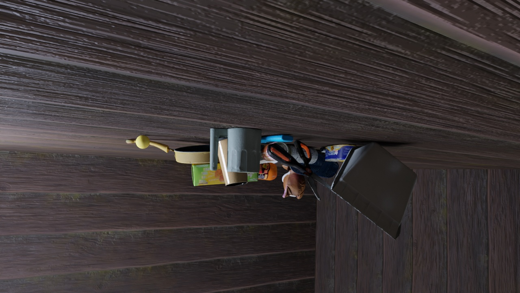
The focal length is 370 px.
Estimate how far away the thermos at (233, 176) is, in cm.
101.3
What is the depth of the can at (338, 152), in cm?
122.1
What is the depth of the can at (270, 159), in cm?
119.7
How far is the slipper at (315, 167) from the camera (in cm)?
147.7
